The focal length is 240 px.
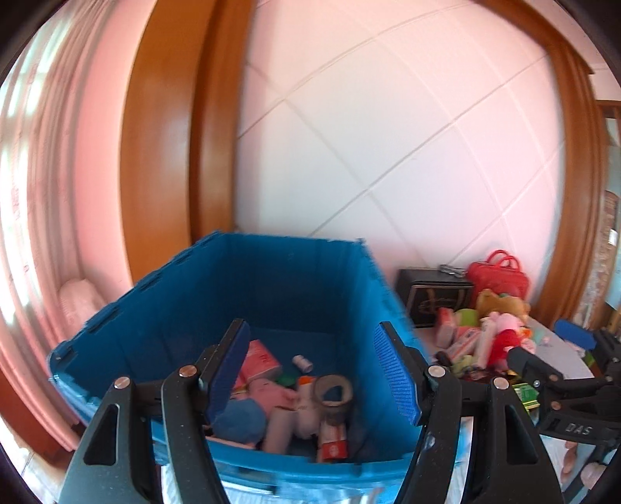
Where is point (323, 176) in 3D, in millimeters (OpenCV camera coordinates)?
(42, -268, 722)

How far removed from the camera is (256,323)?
706 millimetres

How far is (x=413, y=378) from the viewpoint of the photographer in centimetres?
7.1

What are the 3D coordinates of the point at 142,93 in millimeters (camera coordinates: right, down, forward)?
(-531, -535, 468)

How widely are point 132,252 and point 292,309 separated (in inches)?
23.14

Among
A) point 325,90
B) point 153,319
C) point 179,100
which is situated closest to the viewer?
point 153,319

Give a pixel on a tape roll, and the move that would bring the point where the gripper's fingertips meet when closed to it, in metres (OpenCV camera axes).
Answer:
(333, 391), offset (0.045, 0.218, 0.284)

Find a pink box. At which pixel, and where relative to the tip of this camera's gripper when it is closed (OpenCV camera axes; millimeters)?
(261, 358), offset (-114, 192, 384)

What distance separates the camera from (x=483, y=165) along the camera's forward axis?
26.53 inches

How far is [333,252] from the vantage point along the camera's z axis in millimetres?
636

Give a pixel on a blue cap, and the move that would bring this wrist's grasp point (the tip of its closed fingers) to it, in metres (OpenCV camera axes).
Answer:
[240,420], offset (-0.116, 0.229, 0.189)

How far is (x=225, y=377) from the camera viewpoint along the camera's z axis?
0.08m

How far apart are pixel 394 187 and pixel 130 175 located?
2.852 feet

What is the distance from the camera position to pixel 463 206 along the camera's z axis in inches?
28.93

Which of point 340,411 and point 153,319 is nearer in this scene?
point 153,319

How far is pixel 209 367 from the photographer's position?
7.6 centimetres

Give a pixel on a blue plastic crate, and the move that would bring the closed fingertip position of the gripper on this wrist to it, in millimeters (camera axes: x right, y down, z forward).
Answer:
[271,279], offset (-108, 16, 532)

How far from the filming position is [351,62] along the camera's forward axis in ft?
1.89

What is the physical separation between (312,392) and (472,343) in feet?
1.45

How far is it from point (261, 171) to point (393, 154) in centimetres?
43.5

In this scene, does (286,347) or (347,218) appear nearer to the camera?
(286,347)
